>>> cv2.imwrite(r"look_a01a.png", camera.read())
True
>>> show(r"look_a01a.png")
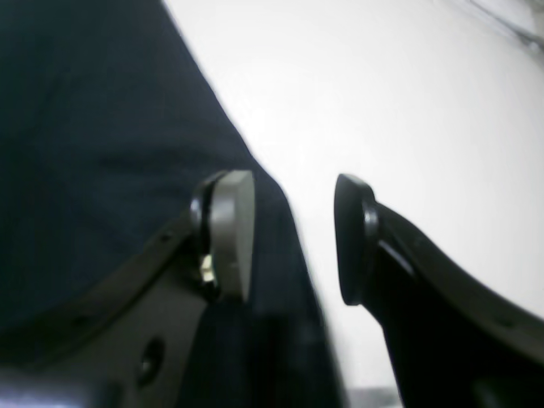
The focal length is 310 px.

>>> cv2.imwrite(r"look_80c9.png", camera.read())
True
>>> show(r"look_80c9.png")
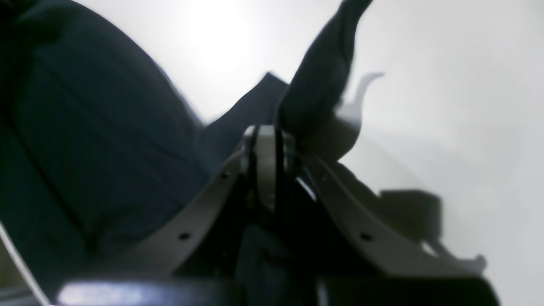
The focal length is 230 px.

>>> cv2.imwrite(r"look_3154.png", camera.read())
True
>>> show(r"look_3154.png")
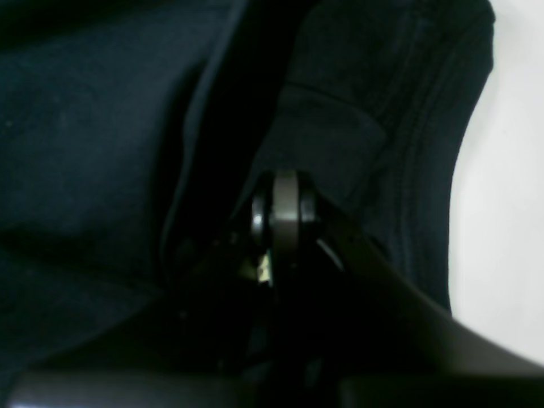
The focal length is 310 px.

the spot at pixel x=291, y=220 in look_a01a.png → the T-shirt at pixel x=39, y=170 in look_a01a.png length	16.6 cm
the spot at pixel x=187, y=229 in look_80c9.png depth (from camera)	5.9 cm
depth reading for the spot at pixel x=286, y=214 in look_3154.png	9.1 cm
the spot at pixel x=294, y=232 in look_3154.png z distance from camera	9.1 cm
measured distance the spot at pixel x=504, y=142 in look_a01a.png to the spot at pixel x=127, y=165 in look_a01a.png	40.4 cm
